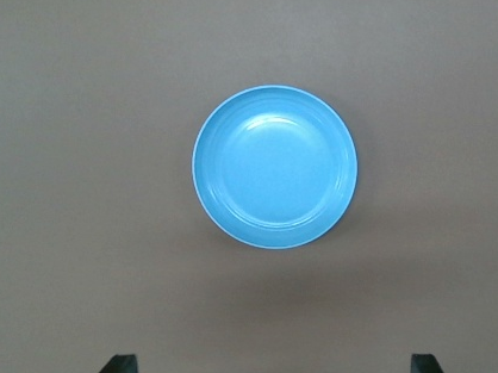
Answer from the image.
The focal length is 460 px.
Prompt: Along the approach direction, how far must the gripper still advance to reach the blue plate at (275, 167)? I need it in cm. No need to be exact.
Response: The blue plate at (275, 167): 41 cm.

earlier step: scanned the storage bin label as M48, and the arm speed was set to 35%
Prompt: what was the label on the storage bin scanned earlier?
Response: M48

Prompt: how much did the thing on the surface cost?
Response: can't tell from the photo

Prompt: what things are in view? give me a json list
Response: ["blue plate", "gray-brown surface", "two dark gripper tips"]

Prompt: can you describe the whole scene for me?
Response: a single round blue plate sits on a plain gray-brown surface, with some light reflecting off it. two dark tips, likely the gripper's, poke in at the bottom edge. the rest of the surface looks empty.

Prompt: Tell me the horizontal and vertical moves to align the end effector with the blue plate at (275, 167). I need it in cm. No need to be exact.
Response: That's 3 cm to the left and 5 cm up.

